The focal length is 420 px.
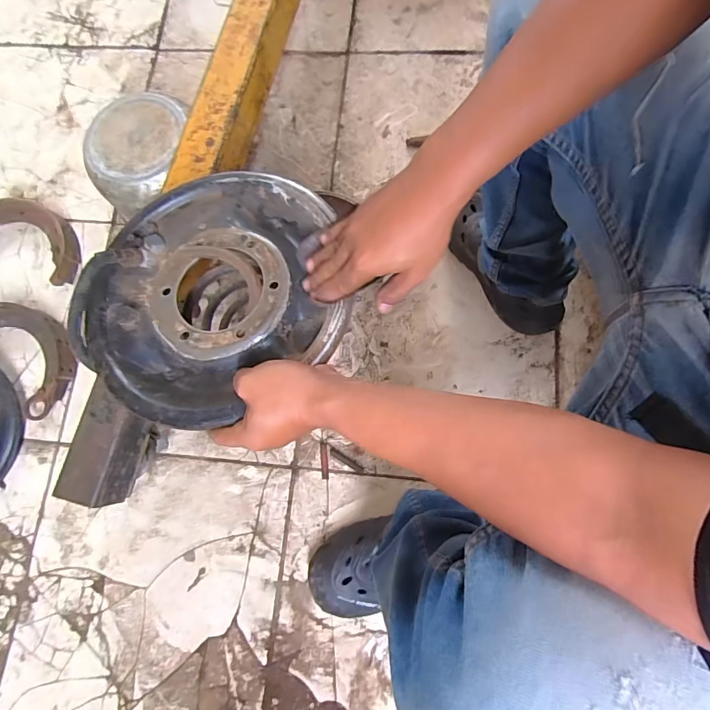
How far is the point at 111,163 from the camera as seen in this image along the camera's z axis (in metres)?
0.68

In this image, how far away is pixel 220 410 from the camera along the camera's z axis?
380mm

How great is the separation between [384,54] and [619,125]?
0.67m

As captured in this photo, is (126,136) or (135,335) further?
(126,136)

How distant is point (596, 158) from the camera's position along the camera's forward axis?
0.34 meters

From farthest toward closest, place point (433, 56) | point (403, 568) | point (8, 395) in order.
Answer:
point (433, 56)
point (8, 395)
point (403, 568)

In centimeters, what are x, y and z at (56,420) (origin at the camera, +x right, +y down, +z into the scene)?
(-48.7, 10.6, 72.9)

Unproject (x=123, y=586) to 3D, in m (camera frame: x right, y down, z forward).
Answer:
(-0.349, 0.350, 0.675)

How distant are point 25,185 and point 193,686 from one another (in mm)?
907

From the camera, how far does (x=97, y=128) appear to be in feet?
2.29

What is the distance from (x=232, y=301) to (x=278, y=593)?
0.44 metres

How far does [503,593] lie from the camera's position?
0.23 metres

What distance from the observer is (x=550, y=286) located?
569mm

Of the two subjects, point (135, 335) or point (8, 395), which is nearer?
point (135, 335)

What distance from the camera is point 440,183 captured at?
0.30 meters

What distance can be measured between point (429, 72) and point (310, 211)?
0.58 m

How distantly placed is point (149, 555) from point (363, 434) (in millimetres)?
550

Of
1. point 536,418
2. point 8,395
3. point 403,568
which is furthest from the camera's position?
point 8,395

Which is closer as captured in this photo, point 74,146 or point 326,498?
point 326,498

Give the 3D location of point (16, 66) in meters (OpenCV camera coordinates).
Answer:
(-0.688, -0.591, 0.889)

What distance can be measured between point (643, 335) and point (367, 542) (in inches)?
17.07

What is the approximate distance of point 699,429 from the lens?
27.1 cm

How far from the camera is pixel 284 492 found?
2.219 feet
